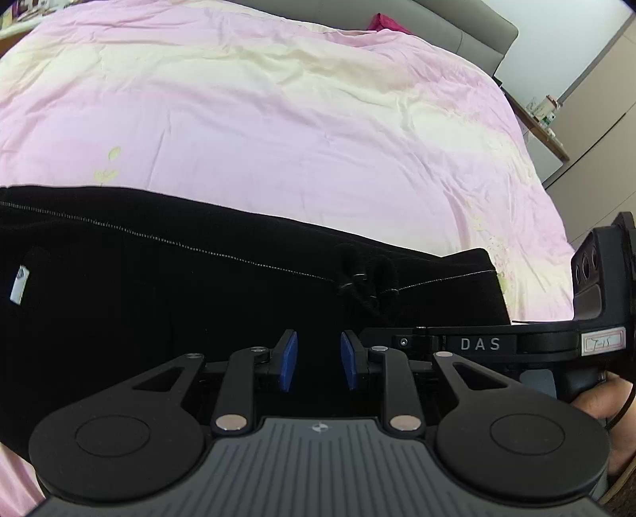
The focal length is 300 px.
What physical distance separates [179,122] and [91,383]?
339 mm

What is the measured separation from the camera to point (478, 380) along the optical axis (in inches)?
3.06

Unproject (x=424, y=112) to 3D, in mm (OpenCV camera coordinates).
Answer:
(272, -376, 638)

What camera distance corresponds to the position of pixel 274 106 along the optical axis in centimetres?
43.1

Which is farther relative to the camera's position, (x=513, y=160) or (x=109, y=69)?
(x=513, y=160)

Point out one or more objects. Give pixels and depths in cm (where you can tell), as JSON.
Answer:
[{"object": "small white label", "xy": [18, 284]}, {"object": "bed cover", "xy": [278, 119], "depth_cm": 42.2}, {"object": "pants", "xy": [167, 286], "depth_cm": 21.1}]

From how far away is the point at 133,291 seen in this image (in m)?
0.197

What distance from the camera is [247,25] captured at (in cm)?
53.5

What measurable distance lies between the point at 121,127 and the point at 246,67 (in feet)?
0.913

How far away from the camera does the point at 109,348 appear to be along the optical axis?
0.175m

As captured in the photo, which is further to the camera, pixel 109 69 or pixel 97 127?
pixel 109 69

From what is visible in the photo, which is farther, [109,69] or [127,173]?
[109,69]

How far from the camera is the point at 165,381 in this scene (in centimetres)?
7.9

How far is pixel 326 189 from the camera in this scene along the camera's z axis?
38.6cm

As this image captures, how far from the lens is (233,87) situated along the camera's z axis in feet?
1.373

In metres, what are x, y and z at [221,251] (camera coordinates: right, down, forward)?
(-0.078, -0.009, 0.235)

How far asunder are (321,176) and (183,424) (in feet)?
1.234

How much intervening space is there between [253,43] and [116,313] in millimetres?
595
